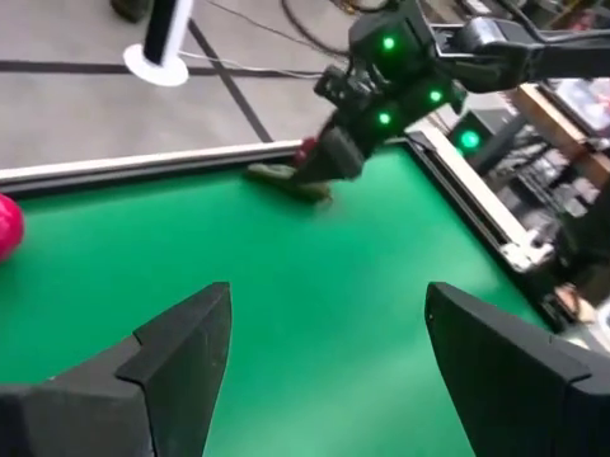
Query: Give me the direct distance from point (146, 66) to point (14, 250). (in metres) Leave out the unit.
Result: 1.914
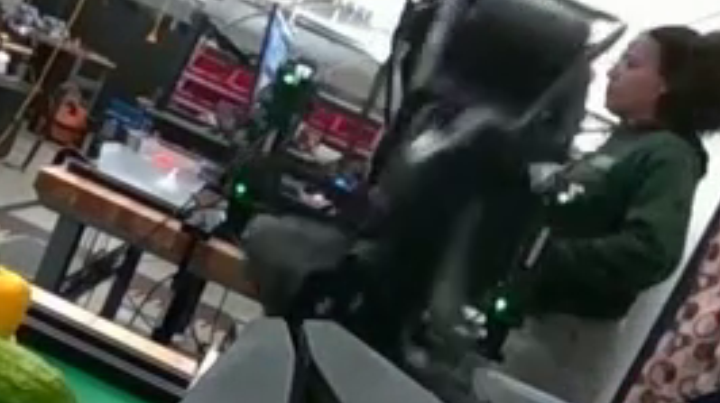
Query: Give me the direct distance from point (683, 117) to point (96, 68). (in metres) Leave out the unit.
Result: 4.259
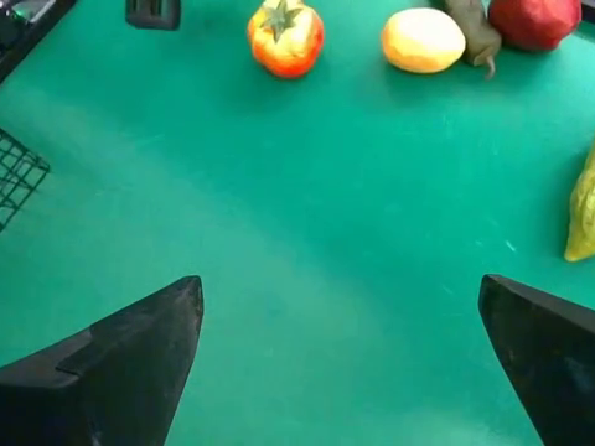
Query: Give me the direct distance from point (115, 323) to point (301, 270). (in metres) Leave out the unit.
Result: 0.316
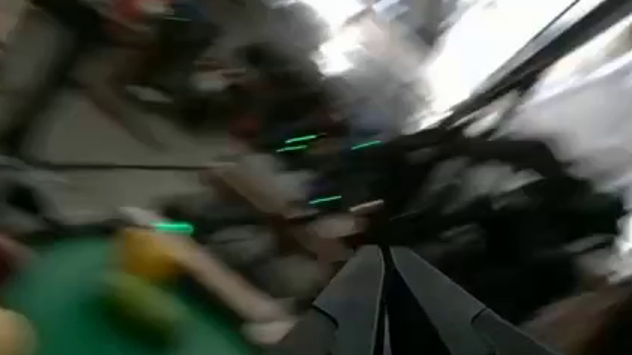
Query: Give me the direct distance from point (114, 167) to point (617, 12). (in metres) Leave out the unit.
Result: 3.305
